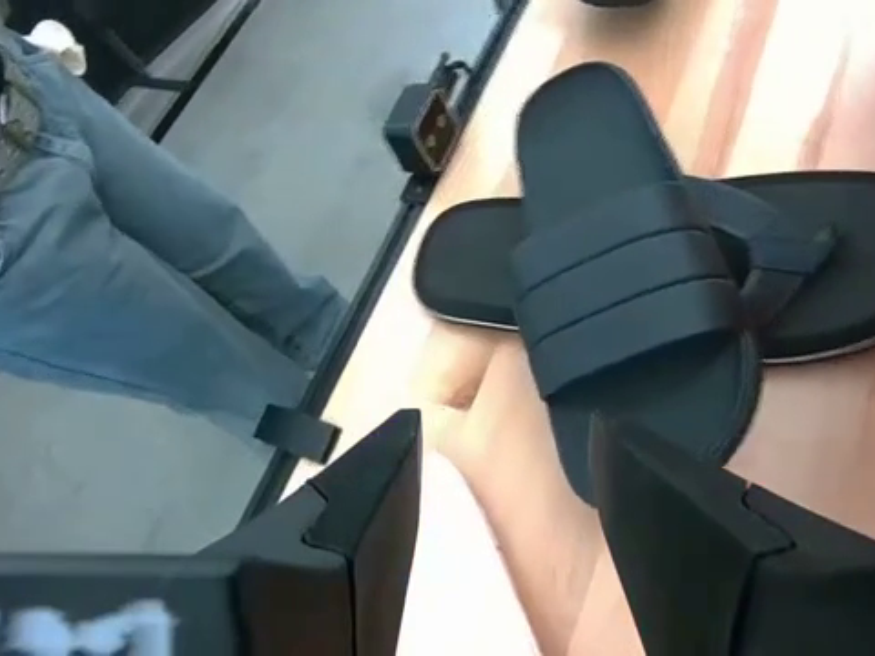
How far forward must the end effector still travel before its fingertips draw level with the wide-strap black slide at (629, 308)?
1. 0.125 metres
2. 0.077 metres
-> 1
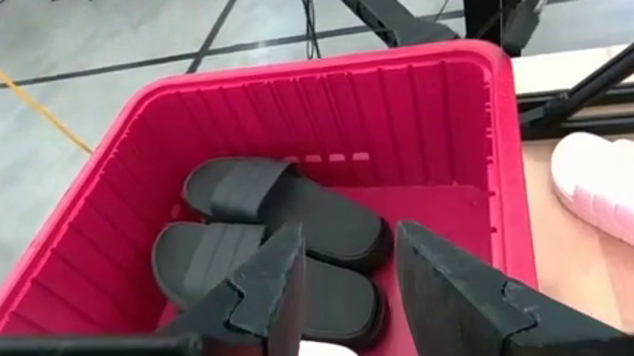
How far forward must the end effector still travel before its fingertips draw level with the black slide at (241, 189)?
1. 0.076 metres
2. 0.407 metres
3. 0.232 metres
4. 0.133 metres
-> 2
